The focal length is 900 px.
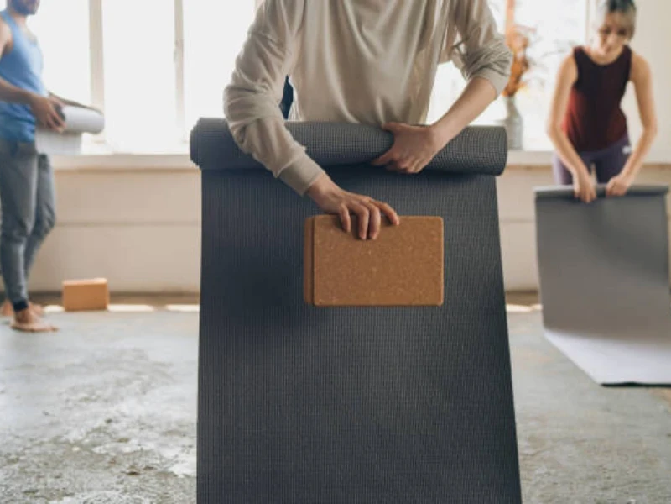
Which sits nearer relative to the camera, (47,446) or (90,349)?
(47,446)

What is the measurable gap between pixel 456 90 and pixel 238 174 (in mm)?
4217

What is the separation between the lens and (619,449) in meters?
2.51

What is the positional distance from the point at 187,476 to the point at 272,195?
90 cm

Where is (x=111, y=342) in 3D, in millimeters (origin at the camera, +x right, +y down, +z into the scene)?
(-1012, 408, 4069)

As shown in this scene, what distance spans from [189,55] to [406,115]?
420 centimetres

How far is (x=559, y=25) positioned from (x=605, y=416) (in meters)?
3.62

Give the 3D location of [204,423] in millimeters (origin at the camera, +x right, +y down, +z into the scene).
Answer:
(-253, 331, 1737)

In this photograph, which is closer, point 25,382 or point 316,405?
point 316,405

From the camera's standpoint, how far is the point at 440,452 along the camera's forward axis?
5.85ft

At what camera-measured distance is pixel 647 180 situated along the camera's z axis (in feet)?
18.6

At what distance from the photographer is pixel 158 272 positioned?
5.67 meters

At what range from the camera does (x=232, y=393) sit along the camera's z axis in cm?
175

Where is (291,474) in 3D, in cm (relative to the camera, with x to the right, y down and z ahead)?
(-9, 43, 176)

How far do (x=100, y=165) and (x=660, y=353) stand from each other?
3441mm

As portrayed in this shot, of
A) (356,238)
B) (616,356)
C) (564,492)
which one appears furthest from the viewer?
(616,356)

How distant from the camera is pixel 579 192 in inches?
158

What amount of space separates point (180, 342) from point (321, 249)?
2.68m

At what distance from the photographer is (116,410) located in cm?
290

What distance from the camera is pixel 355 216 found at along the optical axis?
5.06 feet

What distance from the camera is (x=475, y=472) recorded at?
1.78 metres

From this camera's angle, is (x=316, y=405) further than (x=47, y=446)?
No

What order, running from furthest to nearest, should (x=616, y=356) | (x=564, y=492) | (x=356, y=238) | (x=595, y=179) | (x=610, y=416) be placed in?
(x=595, y=179), (x=616, y=356), (x=610, y=416), (x=564, y=492), (x=356, y=238)
